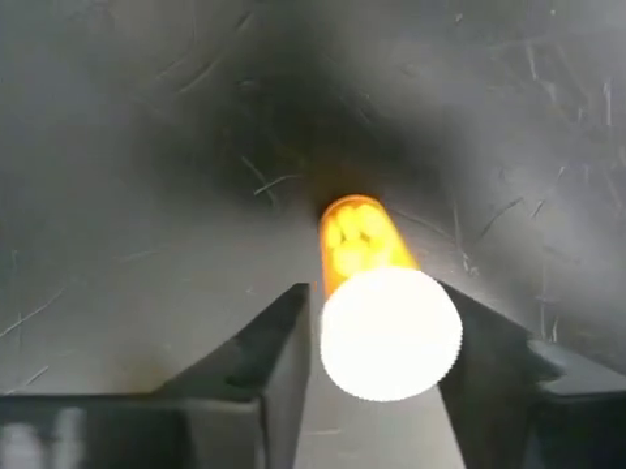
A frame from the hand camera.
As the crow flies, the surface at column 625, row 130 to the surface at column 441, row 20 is 6.7 centimeters.
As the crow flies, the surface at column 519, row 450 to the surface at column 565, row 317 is 10.3 centimeters.
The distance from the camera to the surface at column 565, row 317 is 14.6 centimeters.
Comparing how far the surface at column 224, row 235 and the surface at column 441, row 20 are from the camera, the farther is the surface at column 224, row 235.
